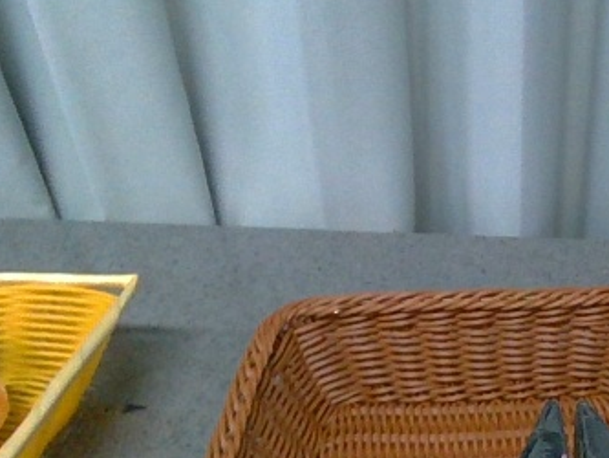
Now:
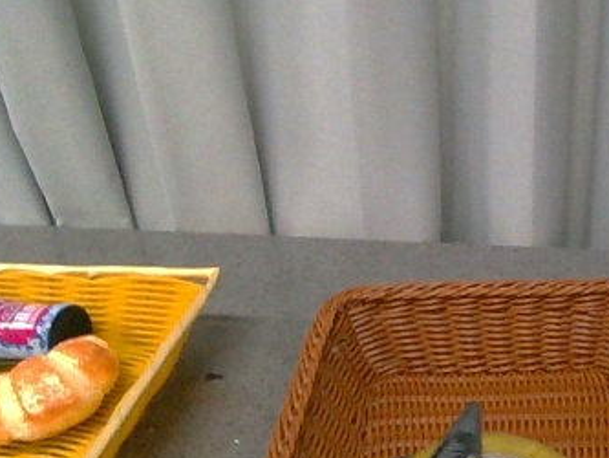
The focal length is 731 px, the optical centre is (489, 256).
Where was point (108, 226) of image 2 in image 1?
[24, 216]
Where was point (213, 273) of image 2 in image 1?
[130, 282]
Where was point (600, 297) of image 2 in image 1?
[605, 309]
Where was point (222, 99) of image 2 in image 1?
[148, 67]
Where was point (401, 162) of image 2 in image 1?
[365, 140]
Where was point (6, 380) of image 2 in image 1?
out of view
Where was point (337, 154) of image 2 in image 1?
[289, 132]
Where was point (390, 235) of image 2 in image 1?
[355, 225]
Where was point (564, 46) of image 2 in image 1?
[557, 1]
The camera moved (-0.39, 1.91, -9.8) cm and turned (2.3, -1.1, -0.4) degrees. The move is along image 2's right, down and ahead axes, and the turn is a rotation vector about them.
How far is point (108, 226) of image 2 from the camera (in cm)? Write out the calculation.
Match in image 1: (24, 216)
Lens distortion: small
With the camera's turn undone = (24, 216) rotated by (-2.3, 1.1, 0.4) degrees = (44, 243)
Parallax in x = 44 − 108 = -64 px
Pixels from centre = 44 − 489 = -445 px
Depth = (focal length × move right − pixels from centre × move ahead) ÷ parallax = (731 × (-0.39) − (-445) × (-9.8)) ÷ (-64) = (-285.09 − 4361) ÷ (-64) = -4646.09 ÷ (-64) = 72.6 cm
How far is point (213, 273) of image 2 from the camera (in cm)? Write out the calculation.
Match in image 1: (130, 282)
Lens distortion: small
With the camera's turn undone = (130, 282) rotated by (-2.3, 1.1, 0.4) degrees = (146, 309)
Parallax in x = 146 − 213 = -67 px
Pixels from centre = 146 − 489 = -343 px
Depth = (focal length × move right − pixels from centre × move ahead) ÷ parallax = (731 × (-0.39) − (-343) × (-9.8)) ÷ (-67) = (-285.09 − 3361.4) ÷ (-67) = -3646.49 ÷ (-67) = 54.4 cm
